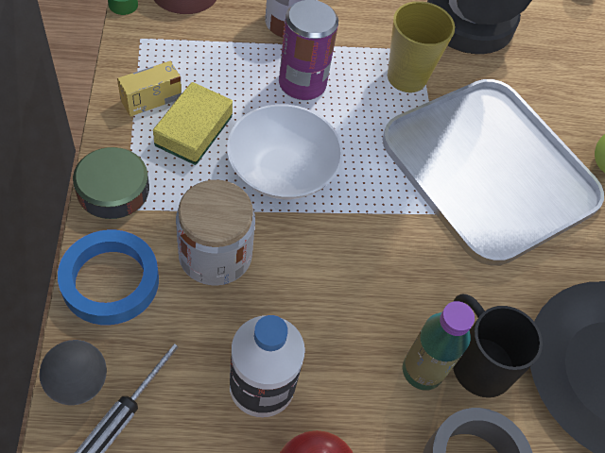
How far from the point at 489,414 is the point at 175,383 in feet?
1.062

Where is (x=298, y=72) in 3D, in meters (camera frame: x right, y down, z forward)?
(-0.005, -0.198, 0.961)

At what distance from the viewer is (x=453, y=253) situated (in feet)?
2.976

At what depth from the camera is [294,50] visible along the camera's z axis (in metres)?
0.935

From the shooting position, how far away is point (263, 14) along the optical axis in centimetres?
108.8

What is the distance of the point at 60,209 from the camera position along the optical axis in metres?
1.674

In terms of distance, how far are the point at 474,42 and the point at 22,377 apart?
1.025 m

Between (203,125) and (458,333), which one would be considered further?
(203,125)

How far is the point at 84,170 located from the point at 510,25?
0.631 meters

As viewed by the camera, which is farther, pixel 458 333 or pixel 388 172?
pixel 388 172

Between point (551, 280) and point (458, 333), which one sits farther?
point (551, 280)

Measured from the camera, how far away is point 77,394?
72.6 centimetres

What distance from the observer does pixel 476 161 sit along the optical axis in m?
0.981

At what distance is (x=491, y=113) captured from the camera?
3.373 ft

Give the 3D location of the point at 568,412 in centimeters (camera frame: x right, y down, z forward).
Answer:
(28.5, 20.0, 80.1)

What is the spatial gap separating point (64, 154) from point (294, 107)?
910mm

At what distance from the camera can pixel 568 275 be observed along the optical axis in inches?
35.73
